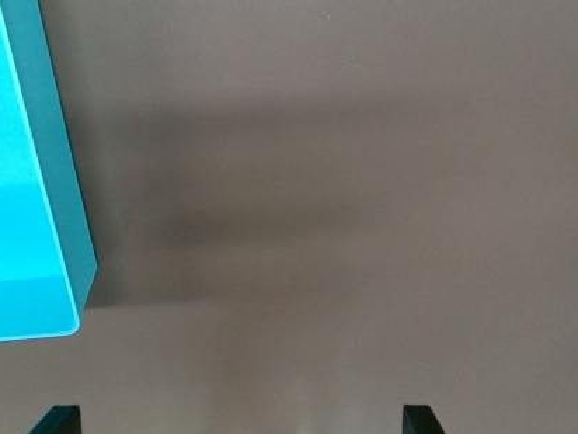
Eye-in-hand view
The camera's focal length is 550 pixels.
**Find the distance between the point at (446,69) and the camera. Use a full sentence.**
The distance between the lens and the point at (446,69) is 51.9 centimeters.

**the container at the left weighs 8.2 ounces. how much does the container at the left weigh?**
8.2 ounces

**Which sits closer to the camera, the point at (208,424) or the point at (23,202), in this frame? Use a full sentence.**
For the point at (208,424) versus the point at (23,202), closer to the camera is the point at (23,202).

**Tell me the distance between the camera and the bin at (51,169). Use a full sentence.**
The bin at (51,169) is at a depth of 44.9 centimeters.

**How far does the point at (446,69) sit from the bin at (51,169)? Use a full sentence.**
The bin at (51,169) and the point at (446,69) are 37.1 centimeters apart.

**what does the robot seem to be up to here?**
it's hard to say for sure, but the open gripper isn't holding anything and may be moving near the container on the left.

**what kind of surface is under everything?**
a plain, smooth greyish-brown surface

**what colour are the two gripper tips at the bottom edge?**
they're black.

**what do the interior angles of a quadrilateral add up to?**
360 degrees

